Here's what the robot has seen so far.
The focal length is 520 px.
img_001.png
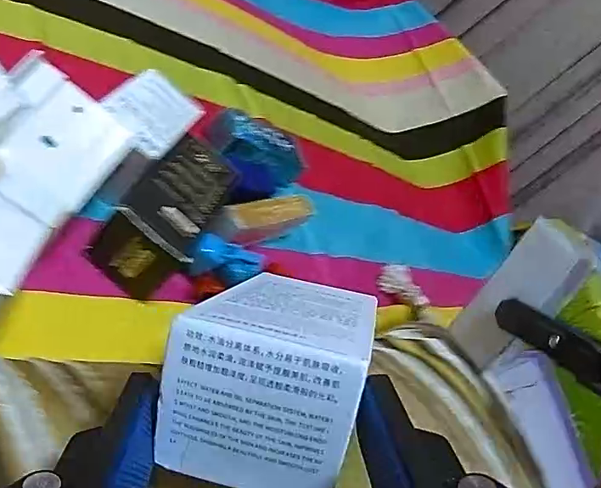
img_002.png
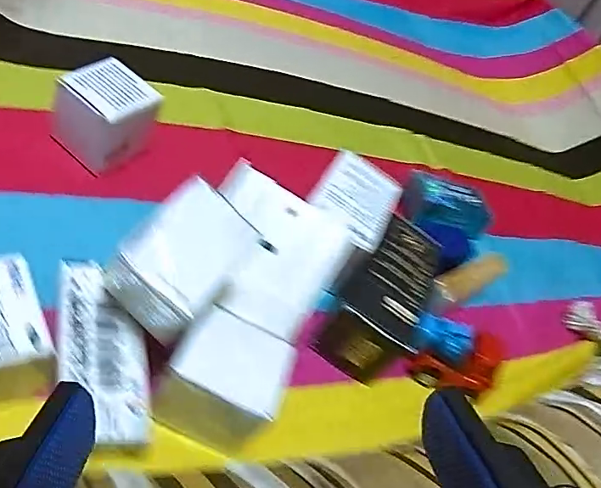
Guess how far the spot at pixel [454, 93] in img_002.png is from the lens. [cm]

56.5

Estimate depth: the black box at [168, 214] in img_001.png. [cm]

22.1

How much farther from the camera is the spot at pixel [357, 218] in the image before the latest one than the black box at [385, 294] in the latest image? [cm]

20.5

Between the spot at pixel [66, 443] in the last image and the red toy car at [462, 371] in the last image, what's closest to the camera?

spot at pixel [66, 443] in the last image

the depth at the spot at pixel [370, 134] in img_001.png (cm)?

60.8

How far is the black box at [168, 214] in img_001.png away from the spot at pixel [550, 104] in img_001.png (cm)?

117.6

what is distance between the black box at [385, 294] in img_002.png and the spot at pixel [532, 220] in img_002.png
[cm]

28.0

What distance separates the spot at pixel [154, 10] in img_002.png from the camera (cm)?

38.2

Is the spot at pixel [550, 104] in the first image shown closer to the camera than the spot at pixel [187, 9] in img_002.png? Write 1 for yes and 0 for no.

0

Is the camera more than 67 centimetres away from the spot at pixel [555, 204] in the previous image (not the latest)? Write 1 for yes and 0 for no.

1

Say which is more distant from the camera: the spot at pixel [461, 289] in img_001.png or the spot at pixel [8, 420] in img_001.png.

spot at pixel [461, 289] in img_001.png

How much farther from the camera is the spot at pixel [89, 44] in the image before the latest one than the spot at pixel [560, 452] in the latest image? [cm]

11.0

